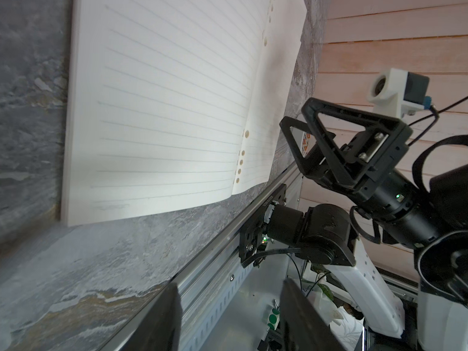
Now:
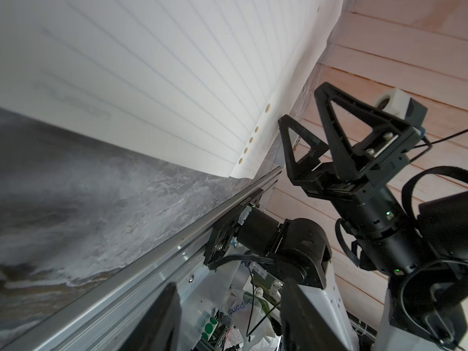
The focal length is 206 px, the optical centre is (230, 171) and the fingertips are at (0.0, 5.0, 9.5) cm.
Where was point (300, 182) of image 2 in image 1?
[310, 177]
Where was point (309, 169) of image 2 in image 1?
[317, 162]
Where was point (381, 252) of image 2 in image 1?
[400, 229]
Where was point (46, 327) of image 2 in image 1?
[132, 323]
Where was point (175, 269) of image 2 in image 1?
[215, 273]
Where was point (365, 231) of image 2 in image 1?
[379, 214]
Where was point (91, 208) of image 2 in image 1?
[137, 249]
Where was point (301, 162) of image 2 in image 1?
[309, 155]
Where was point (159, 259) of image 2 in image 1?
[196, 268]
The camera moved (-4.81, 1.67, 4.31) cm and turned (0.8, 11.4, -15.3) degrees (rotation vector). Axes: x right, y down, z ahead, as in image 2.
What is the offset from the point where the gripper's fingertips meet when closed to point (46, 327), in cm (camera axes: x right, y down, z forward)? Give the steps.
Same point in image 1: (132, 323)
Lens distortion: small, but non-square pixels can throw off triangulation
Depth ≈ 9.6 cm
Right of the camera ≈ -8.7 cm
Down from the camera ≈ 6.9 cm
Offset = (right, down, depth) - fingertips = (-8.7, 6.9, 9.6) - (0.0, 5.0, 9.5) = (-8.7, 1.9, 0.1) cm
Between the fingers? no
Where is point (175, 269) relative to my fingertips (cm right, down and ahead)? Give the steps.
Same point in image 1: (215, 273)
Lens distortion: small
Without the rotation = (215, 273) rotated by (-0.8, -11.4, 15.3) degrees = (144, 268)
Parallax in x = 144 - 175 = -31 px
Pixels from centre = 144 - 230 = -86 px
Depth = (focal length * move right - pixels from centre * move ahead) / parallax = (206 * (-4.81) - (-86) * 4.31) / (-31) = (-990.86 - (-370.66)) / (-31) = -620.2 / (-31) = 20.0 cm
Right of the camera ≈ -5.4 cm
Down from the camera ≈ 8.9 cm
Offset = (right, down, depth) - fingertips = (-5.4, 8.9, 20.0) - (0.0, 5.0, 9.5) = (-5.4, 3.9, 10.5) cm
Between the fingers? no
